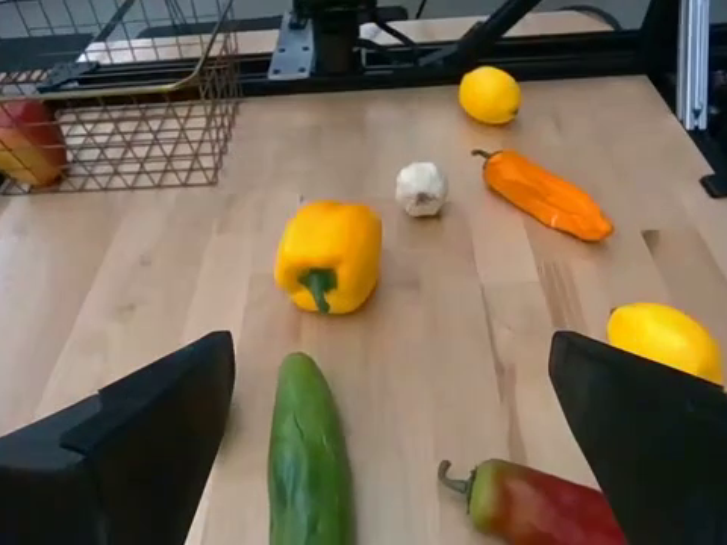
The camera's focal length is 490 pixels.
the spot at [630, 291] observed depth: 37.9 cm
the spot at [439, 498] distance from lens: 29.0 cm
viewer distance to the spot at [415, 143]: 51.9 cm
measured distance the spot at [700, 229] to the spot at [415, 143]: 26.9 cm
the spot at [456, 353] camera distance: 35.3 cm
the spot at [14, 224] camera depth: 47.4 cm
